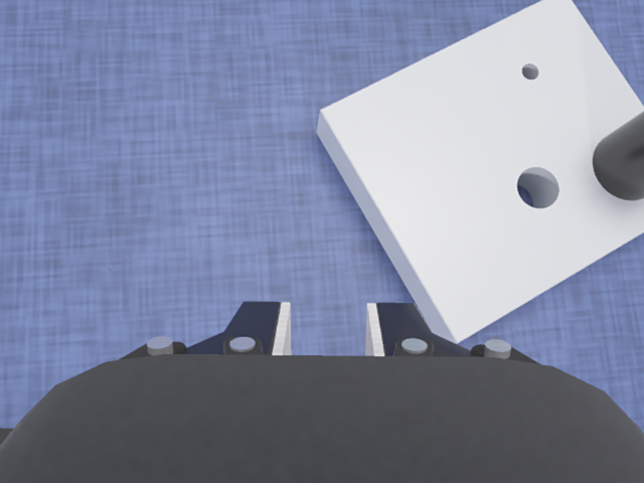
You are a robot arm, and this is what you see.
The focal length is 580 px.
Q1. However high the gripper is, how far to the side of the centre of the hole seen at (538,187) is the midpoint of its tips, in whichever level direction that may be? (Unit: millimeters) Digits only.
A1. 107

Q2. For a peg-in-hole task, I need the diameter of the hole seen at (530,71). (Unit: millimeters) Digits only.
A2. 7

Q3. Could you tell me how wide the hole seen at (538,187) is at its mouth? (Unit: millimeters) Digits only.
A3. 17

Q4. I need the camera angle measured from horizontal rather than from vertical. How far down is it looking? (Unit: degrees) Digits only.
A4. 78

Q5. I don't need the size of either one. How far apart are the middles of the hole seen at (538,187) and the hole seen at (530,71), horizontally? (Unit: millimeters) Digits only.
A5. 49

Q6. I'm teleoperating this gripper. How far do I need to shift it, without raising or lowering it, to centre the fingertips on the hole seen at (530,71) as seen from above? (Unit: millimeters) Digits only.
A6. 140

